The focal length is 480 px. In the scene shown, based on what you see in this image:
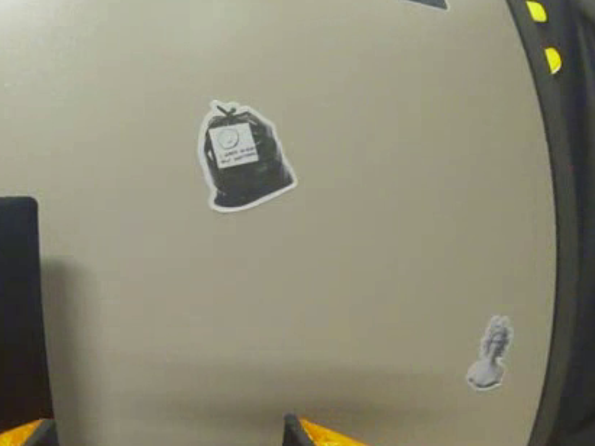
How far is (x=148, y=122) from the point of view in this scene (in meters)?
0.206

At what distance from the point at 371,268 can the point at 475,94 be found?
13.7cm

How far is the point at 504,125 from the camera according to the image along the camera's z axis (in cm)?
26.5

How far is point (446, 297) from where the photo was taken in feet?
0.809

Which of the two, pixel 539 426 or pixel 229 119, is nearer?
pixel 229 119

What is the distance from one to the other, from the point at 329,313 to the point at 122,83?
164mm

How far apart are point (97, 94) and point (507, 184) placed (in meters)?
0.237

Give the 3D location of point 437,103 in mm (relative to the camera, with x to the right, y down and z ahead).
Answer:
(84, -76, 251)

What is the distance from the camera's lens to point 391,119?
0.791 ft

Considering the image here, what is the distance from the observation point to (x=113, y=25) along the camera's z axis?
204 mm

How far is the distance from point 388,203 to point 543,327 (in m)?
0.152

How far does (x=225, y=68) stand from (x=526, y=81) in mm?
203

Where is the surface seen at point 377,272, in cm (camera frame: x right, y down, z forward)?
(4.2, 2.8, 23.4)

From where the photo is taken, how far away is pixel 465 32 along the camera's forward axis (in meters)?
0.263

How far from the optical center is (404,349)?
0.782 ft

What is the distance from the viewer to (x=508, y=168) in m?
0.264

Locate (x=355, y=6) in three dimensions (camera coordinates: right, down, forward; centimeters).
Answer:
(4.1, -13.9, 24.1)

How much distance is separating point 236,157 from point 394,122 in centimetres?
8.9

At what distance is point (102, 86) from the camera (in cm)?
20.1
